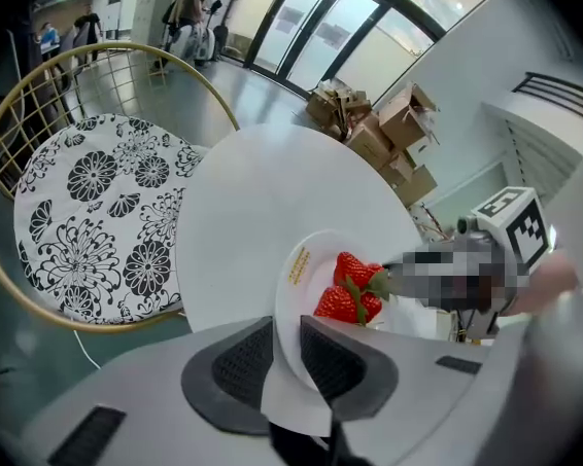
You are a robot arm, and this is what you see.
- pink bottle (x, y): not in frame
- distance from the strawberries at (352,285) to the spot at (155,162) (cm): 42.3
